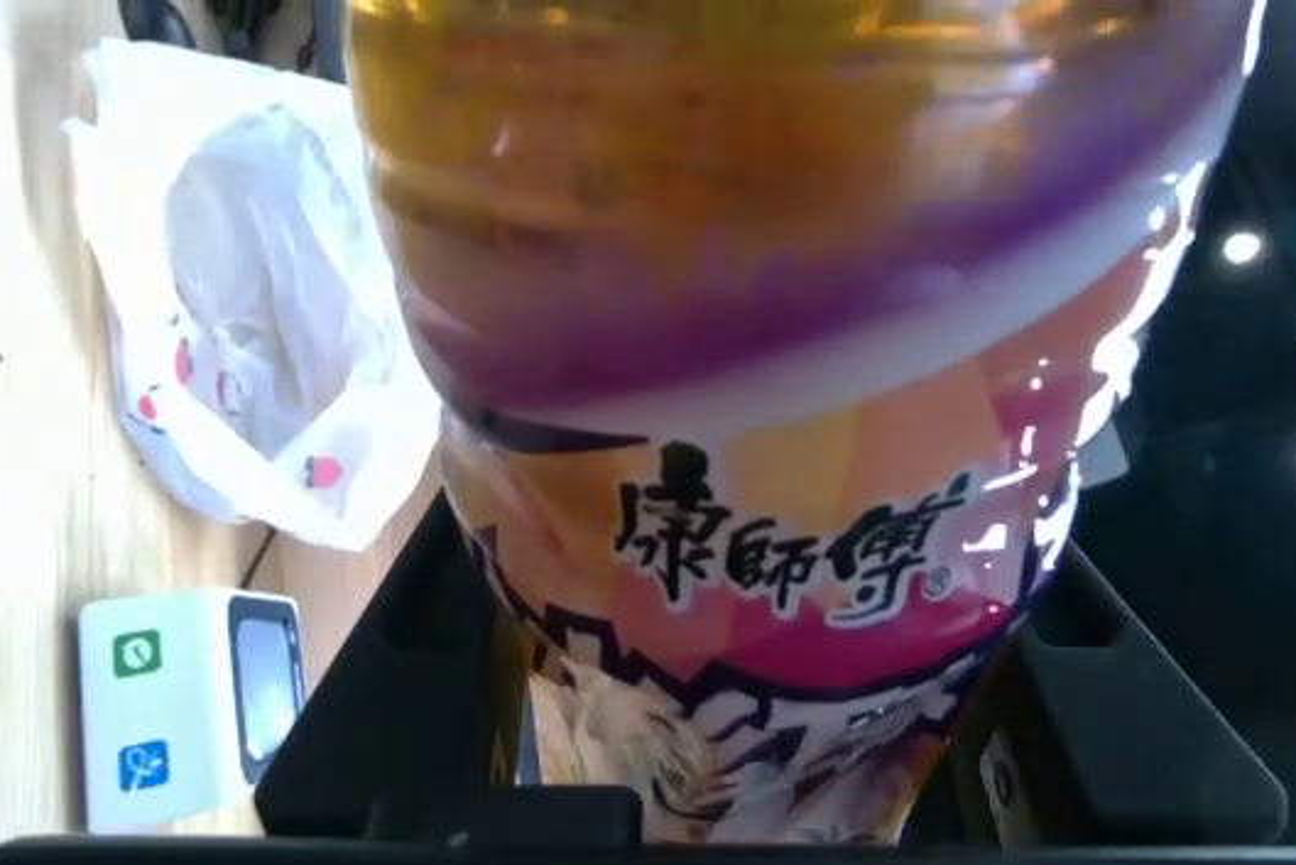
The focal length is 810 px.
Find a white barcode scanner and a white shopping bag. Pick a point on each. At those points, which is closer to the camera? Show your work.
White barcode scanner: at (189, 653), depth: about 34.7 cm
White shopping bag: at (278, 400), depth: about 68.7 cm
Comparison: 34.7 < 68.7
Answer: white barcode scanner
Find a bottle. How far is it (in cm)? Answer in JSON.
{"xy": [782, 224], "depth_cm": 5.2}
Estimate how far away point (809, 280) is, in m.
0.053
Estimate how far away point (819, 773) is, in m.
0.081
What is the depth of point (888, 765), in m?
0.085
